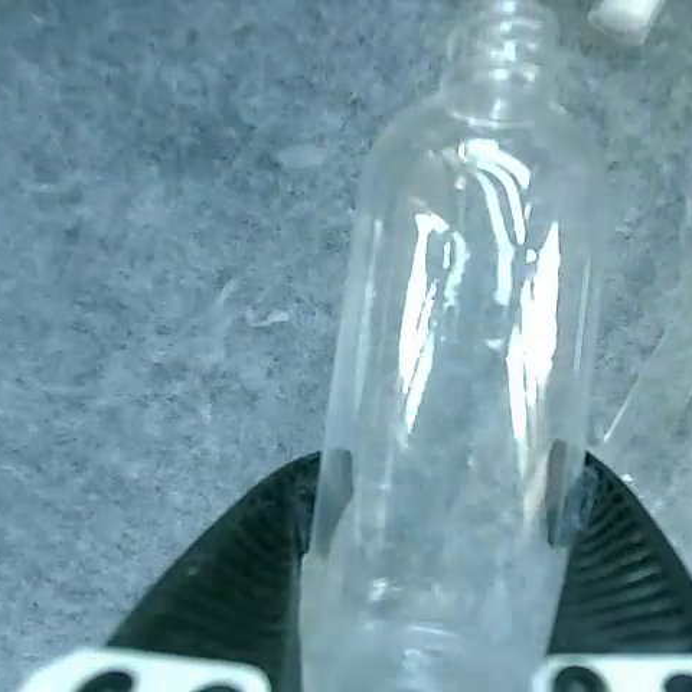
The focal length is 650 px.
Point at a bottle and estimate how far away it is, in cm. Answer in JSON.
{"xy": [456, 440], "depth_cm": 17.7}
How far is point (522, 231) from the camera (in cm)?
18.2
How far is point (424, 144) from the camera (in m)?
0.184
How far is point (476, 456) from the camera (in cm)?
17.7
